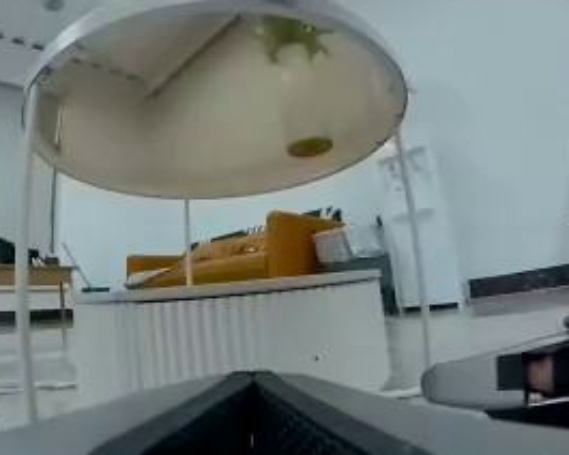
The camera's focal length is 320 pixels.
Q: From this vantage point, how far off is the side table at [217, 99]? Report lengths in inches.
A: 15.3 in
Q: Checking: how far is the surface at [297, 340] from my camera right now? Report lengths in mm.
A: 295 mm
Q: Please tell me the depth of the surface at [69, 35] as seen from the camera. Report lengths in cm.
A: 23.2 cm
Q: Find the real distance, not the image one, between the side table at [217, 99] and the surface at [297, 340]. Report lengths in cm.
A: 30.0 cm
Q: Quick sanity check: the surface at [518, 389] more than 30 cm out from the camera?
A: No
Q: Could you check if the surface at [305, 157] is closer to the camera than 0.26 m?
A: No
